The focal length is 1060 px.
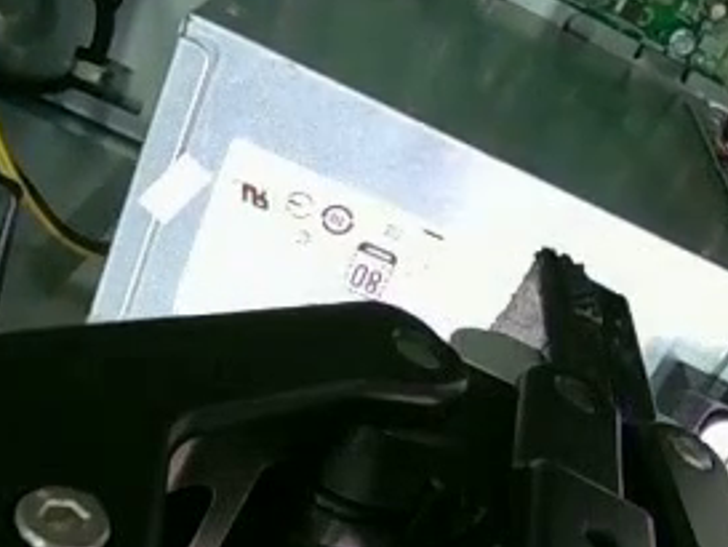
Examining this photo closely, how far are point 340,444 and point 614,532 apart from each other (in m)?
0.030

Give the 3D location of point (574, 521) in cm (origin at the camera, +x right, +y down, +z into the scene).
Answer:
(1.9, 2.2, 9.1)

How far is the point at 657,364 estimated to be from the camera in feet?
0.737

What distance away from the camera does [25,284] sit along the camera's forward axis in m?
0.262

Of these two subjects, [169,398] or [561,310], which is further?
[561,310]

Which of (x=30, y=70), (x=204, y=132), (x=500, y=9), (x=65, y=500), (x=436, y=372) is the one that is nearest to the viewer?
(x=65, y=500)

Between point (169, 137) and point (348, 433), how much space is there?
0.125 m

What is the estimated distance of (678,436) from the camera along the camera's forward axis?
12.4 cm

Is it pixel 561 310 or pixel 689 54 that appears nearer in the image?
pixel 561 310

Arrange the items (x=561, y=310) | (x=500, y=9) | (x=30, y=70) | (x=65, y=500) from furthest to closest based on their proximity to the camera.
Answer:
(x=30, y=70), (x=500, y=9), (x=561, y=310), (x=65, y=500)

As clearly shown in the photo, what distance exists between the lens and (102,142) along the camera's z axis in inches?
14.77

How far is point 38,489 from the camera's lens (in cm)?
7.8

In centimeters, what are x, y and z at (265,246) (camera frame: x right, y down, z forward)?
(-2.0, -0.5, 22.6)

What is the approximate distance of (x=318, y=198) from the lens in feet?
0.722

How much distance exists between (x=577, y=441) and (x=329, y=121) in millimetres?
117

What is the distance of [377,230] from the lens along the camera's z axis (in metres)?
0.221

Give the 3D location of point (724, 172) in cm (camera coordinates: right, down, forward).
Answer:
(9.5, -2.7, 27.4)

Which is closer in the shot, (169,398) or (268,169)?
(169,398)

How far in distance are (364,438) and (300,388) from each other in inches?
0.41

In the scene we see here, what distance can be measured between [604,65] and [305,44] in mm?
139

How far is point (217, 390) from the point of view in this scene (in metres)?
0.097

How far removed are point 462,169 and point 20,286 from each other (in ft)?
0.373

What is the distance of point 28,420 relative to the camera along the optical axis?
0.278ft
